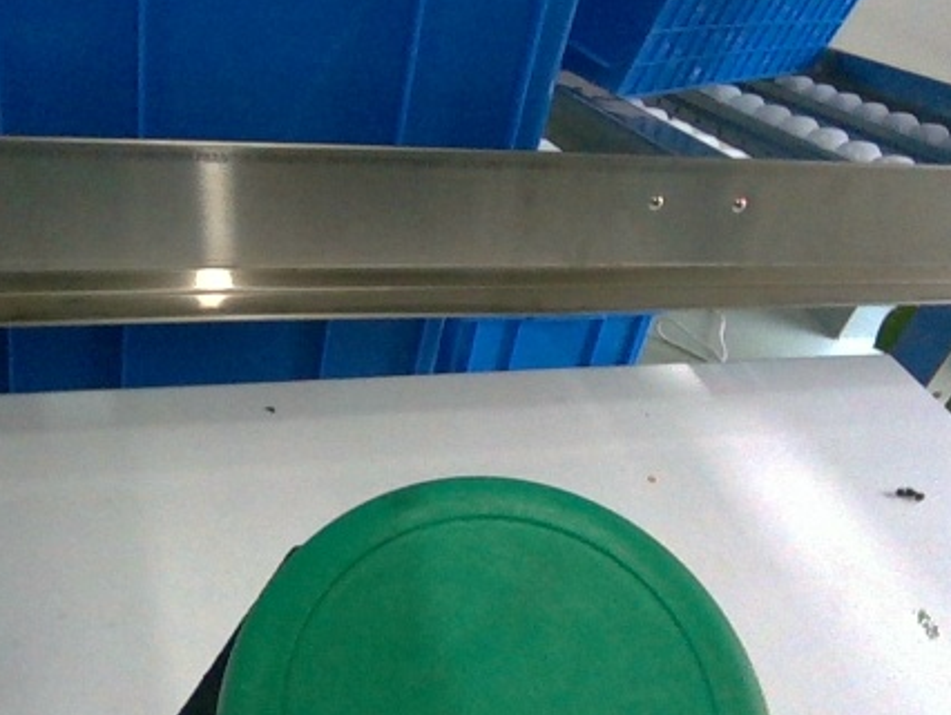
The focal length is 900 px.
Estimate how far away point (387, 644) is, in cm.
6.7
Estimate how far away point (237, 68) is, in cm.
43.4
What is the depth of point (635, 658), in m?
0.067
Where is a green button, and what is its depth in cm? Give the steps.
Location: (494, 693)
Edges: (222, 685), (757, 685)
Size in the image = 757 − 222 = 535 px
True size ≈ 4.1 cm
Depth = focal length × true size / size in the image = 900 × 4.1 / 535 = 6.9 cm
